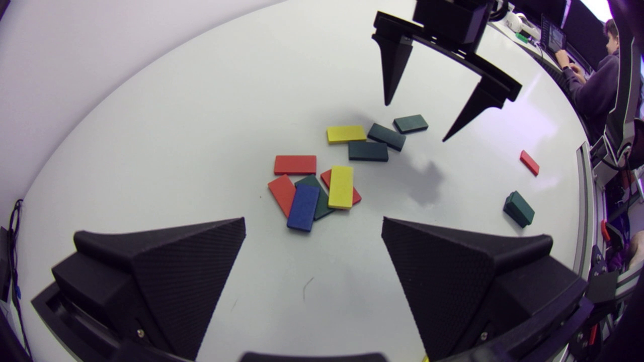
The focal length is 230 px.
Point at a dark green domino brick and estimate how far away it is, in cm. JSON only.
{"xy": [381, 133], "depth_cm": 24.8}
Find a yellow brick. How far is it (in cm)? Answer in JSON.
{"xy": [340, 187], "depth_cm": 20.6}
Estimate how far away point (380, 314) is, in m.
0.152
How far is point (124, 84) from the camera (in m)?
0.363
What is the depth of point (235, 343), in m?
0.139
